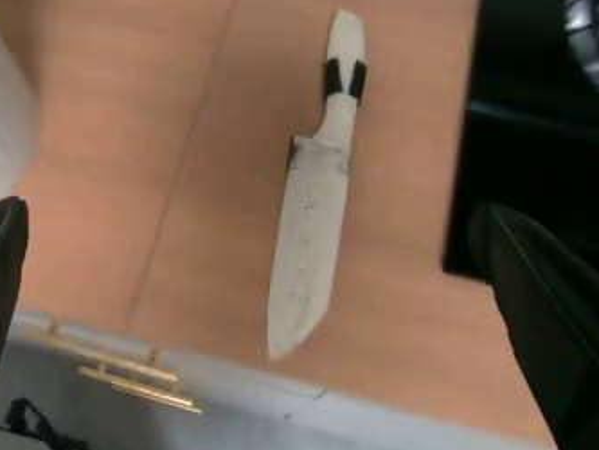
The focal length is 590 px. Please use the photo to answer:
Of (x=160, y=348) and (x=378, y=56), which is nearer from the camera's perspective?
(x=160, y=348)

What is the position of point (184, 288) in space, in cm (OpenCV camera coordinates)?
(-7.9, 4.3, 39.2)

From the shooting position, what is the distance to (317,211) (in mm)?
410

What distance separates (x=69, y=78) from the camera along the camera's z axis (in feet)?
1.465

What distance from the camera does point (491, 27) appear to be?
1.665ft

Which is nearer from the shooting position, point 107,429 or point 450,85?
point 450,85

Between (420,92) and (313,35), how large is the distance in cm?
9.8

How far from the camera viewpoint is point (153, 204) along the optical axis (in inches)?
16.28

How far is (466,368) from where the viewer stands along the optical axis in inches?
15.54

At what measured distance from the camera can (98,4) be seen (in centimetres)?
47.9

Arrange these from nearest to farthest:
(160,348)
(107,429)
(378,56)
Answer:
(160,348) < (378,56) < (107,429)

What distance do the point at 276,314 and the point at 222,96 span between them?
180 mm

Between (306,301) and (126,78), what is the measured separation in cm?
22.8

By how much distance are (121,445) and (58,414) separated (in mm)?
136

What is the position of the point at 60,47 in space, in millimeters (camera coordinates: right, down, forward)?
(-196, -145, 457)

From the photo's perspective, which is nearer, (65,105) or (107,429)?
(65,105)

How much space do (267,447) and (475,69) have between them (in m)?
0.820

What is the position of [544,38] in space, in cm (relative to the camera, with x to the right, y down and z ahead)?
(19.2, -14.9, 50.8)

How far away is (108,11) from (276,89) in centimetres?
15.8

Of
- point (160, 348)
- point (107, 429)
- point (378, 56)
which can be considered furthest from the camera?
point (107, 429)

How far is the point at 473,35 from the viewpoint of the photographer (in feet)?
1.665

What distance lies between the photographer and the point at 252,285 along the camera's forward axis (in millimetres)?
398

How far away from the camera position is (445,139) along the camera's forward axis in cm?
46.2
